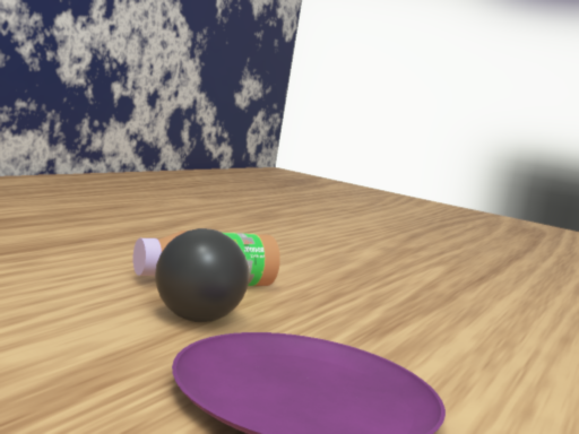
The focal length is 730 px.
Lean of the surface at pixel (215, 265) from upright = 28°
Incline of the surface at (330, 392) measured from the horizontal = 0°
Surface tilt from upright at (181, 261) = 26°
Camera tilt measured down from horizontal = 9°
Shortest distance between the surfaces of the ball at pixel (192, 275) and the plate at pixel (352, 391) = 2.9 cm
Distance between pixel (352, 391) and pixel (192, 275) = 13.3 cm
